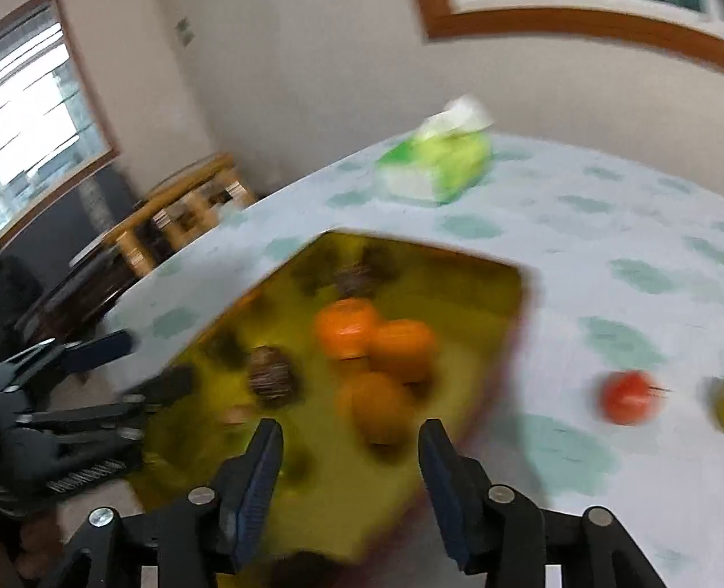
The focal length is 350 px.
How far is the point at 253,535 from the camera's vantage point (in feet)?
0.226

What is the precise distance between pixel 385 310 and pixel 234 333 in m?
0.116

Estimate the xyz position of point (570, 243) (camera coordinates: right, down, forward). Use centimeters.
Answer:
(19.5, -5.3, 28.6)

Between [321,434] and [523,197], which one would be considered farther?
[523,197]

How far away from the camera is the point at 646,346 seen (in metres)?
0.182

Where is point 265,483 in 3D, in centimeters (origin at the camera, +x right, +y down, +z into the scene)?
(-2.7, 5.2, 8.5)

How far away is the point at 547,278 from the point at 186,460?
30.4 cm

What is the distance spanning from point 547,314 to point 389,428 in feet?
0.474

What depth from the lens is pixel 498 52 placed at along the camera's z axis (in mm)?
657

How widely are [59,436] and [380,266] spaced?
24.9 centimetres

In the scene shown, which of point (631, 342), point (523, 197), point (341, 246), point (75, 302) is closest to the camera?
point (631, 342)

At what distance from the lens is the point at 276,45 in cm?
121.5

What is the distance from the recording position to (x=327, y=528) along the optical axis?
149 mm

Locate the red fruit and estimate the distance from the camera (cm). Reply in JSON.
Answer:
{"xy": [629, 398], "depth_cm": 14.0}

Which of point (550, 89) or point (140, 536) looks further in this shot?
point (550, 89)

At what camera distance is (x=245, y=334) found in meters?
0.255

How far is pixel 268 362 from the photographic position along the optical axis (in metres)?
0.222

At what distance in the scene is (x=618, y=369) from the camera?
177 mm
